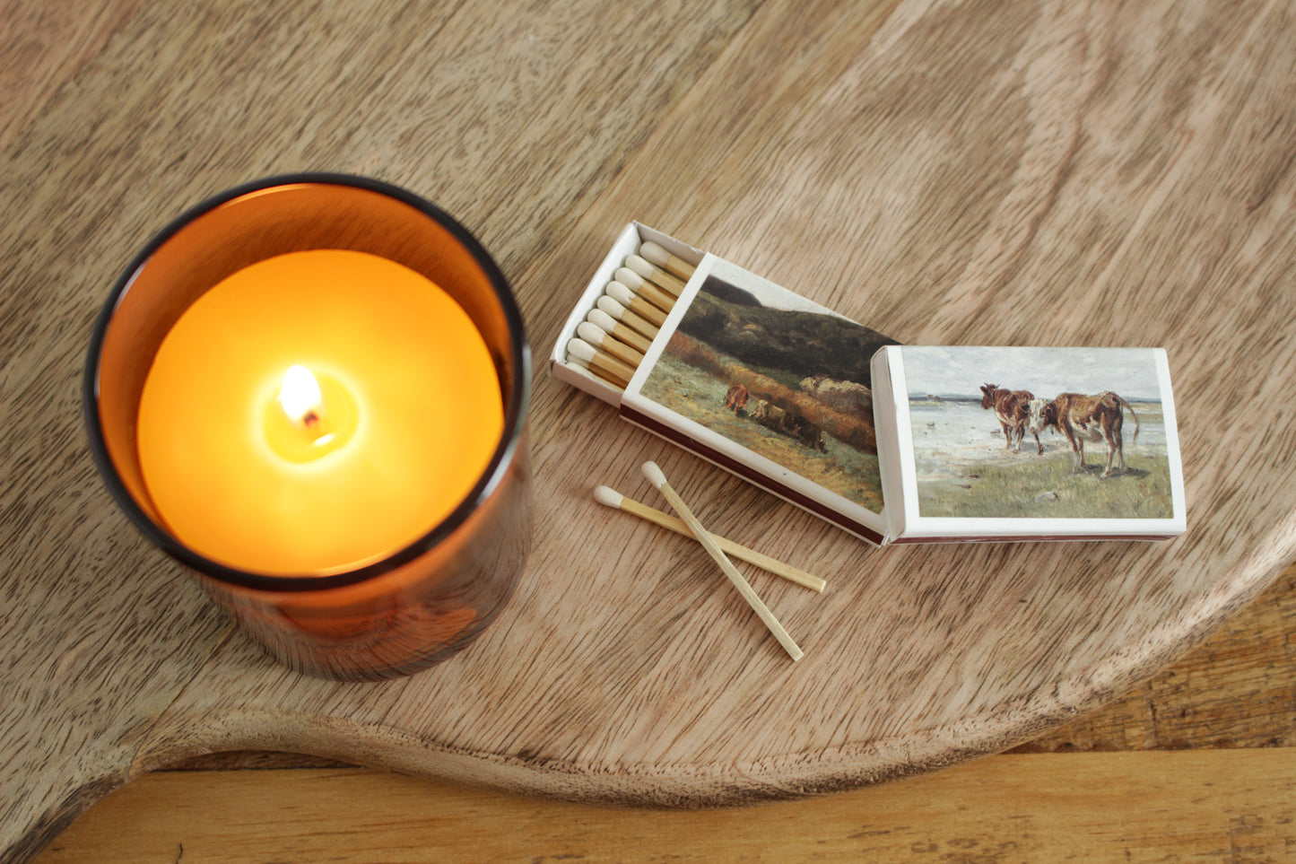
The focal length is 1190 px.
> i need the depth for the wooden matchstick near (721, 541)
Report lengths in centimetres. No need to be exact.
The wooden matchstick near (721, 541) sits about 24 cm away.
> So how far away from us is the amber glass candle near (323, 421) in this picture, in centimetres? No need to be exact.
The depth is 20 cm.
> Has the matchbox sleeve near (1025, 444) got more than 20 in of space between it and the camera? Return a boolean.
False
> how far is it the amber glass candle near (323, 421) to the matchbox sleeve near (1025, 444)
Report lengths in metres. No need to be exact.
roughly 0.13 m
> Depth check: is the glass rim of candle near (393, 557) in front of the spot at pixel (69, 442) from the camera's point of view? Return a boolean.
True
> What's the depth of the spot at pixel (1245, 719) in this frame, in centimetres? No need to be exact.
It's roughly 32 cm from the lens.
